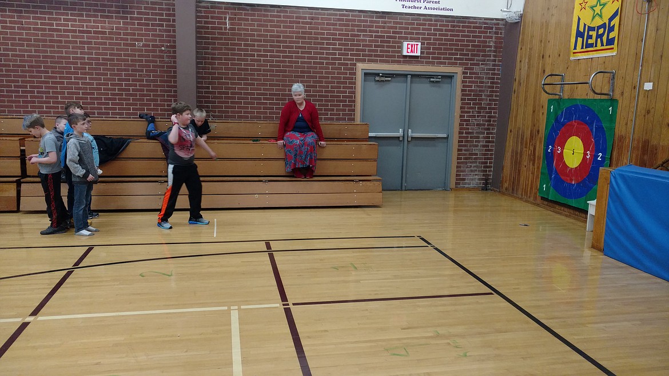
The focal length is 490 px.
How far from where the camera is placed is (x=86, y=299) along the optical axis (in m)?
3.55

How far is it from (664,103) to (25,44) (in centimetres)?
840

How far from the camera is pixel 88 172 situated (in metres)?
5.12

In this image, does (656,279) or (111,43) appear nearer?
(656,279)

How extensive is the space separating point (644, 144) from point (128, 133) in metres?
6.41

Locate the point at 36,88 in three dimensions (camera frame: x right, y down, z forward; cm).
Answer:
(-443, -147, 728)

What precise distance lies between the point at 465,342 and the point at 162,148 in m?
4.88

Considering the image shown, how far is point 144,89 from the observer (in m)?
7.54

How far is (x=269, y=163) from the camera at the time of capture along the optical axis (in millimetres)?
6848

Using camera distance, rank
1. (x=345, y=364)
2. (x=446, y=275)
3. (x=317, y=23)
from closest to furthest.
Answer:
(x=345, y=364) < (x=446, y=275) < (x=317, y=23)

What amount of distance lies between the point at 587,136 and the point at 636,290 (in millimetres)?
2998

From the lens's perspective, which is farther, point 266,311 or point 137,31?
point 137,31

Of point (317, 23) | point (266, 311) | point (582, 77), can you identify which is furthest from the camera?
point (317, 23)

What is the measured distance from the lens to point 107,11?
7.27 metres

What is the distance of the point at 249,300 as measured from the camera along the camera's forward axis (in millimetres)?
3594

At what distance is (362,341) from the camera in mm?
3014

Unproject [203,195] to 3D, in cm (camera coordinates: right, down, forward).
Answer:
(-178, 10, 662)

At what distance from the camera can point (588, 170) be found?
638 cm

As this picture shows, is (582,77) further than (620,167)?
Yes

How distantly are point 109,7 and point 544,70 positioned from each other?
6.55m

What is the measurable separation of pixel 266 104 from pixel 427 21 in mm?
3014

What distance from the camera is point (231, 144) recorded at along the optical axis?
264 inches

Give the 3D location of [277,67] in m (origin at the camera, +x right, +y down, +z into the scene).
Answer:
(-0.92, -1.94, 7.85)
